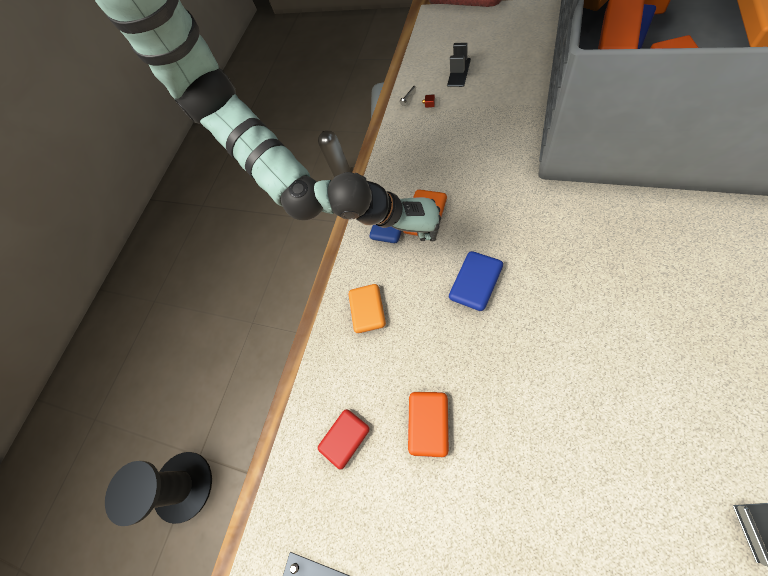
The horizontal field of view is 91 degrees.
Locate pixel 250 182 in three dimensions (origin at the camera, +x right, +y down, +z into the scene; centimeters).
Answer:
(-76.6, -60.6, 215.5)

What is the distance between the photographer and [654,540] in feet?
2.006

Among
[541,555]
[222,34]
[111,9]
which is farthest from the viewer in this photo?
[222,34]

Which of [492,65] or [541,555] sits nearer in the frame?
[541,555]

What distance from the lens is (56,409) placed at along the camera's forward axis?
180.9 cm

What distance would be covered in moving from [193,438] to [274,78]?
2.220 metres

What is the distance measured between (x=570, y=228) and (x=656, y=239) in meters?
0.171

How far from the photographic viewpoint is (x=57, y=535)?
5.135 ft

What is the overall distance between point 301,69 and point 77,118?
1.302 metres

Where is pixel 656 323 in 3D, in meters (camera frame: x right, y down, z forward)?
(0.537, 0.070, 0.740)

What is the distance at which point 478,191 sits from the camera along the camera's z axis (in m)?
0.943

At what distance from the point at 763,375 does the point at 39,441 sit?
8.522ft

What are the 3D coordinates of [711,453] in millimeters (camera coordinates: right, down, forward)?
(560, 283, 642)

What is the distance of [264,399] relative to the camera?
5.322ft

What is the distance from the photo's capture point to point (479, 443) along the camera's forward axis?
28.26 inches

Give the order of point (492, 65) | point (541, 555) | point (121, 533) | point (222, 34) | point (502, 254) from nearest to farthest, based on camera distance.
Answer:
point (541, 555), point (502, 254), point (492, 65), point (121, 533), point (222, 34)

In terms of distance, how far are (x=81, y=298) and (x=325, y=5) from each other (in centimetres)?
245.4

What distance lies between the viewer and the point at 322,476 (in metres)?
0.750

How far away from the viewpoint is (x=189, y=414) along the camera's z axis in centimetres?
166.3

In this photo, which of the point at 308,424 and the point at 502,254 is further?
the point at 502,254

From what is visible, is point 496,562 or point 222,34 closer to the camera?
point 496,562

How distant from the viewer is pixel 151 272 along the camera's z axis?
6.673 feet

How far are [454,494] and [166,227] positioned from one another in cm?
212.7
